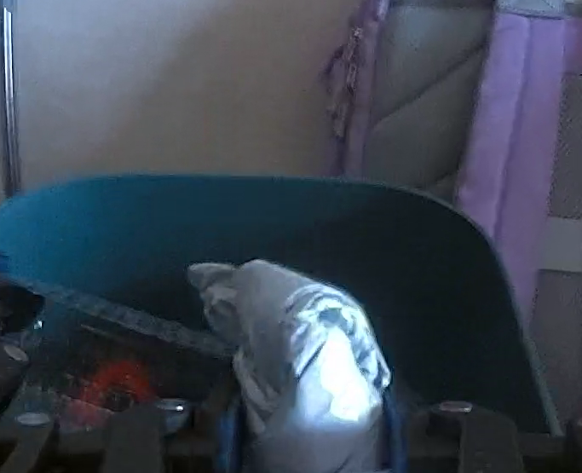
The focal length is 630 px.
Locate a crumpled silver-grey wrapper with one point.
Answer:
(308, 357)

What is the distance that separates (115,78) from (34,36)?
0.091m

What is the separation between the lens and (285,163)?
0.566 m

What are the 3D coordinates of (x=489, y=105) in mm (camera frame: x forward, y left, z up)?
(367, -121, 80)

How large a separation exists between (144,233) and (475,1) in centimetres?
26.4

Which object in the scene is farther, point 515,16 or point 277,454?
point 515,16

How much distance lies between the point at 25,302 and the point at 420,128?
0.976 ft

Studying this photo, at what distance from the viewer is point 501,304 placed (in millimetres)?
207

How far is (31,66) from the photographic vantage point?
549 millimetres

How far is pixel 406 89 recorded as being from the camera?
40.7cm

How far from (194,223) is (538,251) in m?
0.224

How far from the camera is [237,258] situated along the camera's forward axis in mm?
307

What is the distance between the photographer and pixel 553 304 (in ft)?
1.295

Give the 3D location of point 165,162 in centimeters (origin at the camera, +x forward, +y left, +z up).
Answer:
(58.5, 11.8, 7.0)

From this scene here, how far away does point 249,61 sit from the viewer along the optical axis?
519mm

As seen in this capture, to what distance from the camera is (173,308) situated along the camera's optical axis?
1.076 feet

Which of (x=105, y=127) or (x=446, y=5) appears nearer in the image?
(x=446, y=5)

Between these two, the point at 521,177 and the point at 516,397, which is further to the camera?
the point at 521,177
